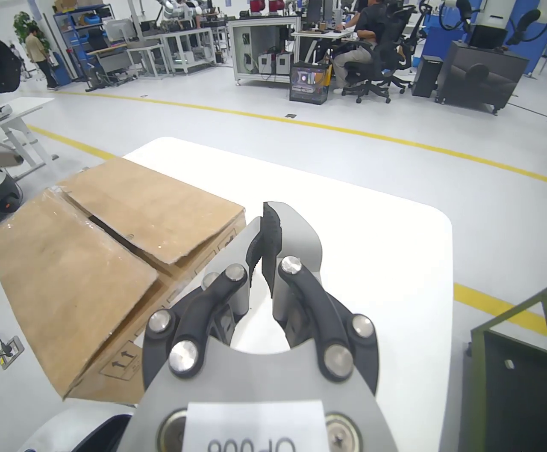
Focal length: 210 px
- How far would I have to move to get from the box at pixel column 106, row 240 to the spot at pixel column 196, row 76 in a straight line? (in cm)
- approx 503.3 cm
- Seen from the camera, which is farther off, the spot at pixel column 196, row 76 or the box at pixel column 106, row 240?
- The spot at pixel column 196, row 76 is deeper.
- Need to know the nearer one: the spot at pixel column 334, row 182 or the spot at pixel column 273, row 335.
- The spot at pixel column 273, row 335 is closer to the camera.
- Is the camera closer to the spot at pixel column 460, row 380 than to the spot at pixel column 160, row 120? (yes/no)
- yes
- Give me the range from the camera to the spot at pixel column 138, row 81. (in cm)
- Looks like 430.1 cm.
